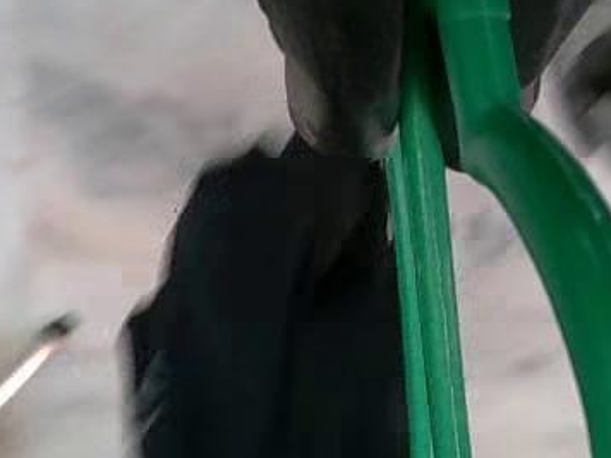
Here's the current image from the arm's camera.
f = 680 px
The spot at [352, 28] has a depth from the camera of 6.4 cm.
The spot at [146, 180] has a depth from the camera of 83.5 cm.
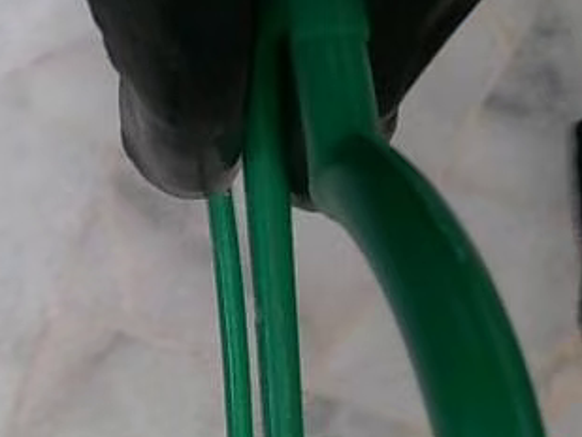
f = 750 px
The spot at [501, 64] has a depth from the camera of 72.8 cm.
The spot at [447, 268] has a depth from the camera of 6.7 cm.
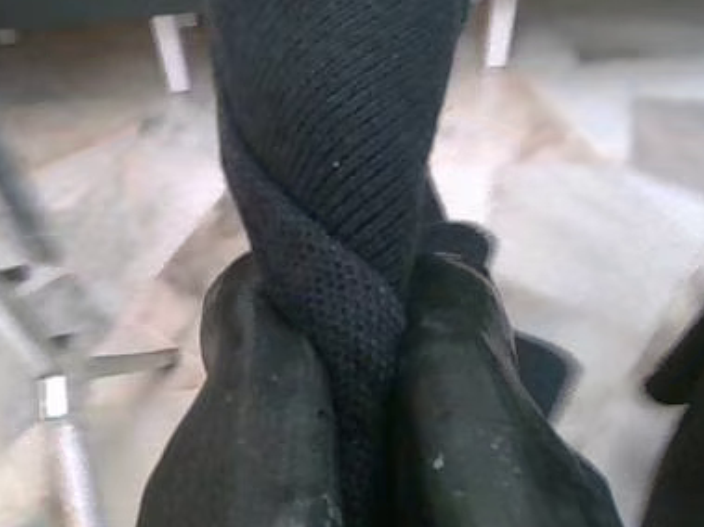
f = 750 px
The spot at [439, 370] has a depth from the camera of 6.5 cm.
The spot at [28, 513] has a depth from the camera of 79.4 cm.
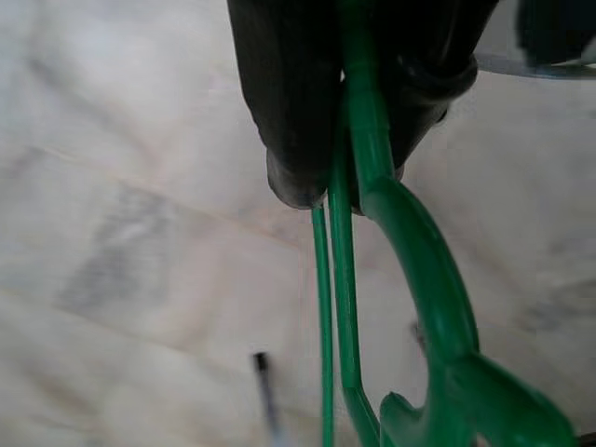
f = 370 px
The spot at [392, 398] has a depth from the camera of 8.7 cm.
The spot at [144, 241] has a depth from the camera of 61.7 cm.
